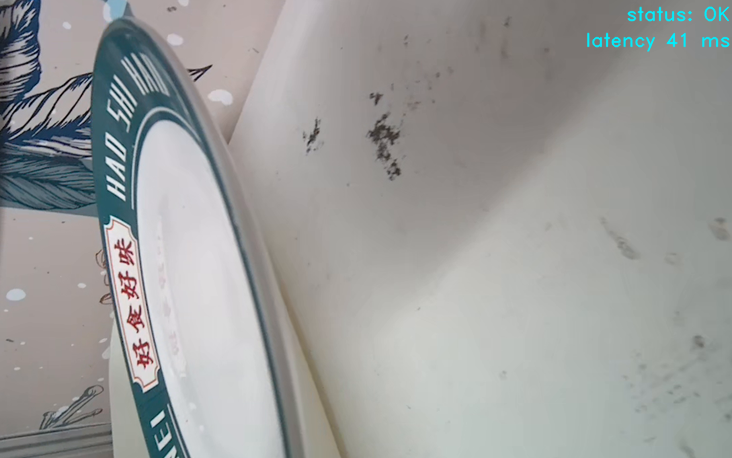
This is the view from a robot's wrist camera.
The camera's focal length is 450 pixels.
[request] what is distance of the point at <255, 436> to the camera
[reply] 14.7 centimeters
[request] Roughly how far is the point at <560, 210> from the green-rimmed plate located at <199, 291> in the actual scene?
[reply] 17.2 centimeters
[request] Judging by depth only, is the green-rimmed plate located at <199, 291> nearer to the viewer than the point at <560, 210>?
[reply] yes
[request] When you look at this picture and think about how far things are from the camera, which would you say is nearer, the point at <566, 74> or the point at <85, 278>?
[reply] the point at <566, 74>
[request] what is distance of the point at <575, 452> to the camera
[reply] 21.8 centimeters
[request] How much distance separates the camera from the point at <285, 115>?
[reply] 43.1 centimeters
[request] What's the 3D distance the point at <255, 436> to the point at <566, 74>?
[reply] 20.8 centimeters
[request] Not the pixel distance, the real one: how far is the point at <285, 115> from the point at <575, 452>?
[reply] 33.7 centimeters
